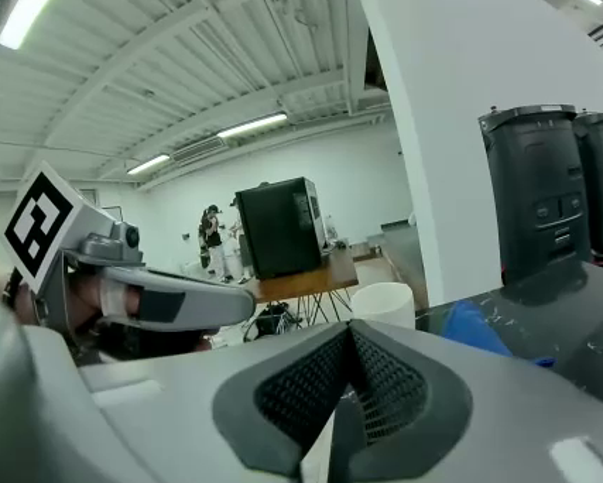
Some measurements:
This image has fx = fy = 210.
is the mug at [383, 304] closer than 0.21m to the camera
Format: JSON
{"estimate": false}
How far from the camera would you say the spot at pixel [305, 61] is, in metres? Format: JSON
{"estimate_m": 2.192}
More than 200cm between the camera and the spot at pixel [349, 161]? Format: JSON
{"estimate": true}
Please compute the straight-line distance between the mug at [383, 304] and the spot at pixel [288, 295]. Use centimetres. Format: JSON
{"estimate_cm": 70.7}
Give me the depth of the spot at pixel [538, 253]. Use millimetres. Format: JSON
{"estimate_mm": 589}
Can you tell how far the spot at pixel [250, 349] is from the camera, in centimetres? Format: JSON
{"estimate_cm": 8.4}
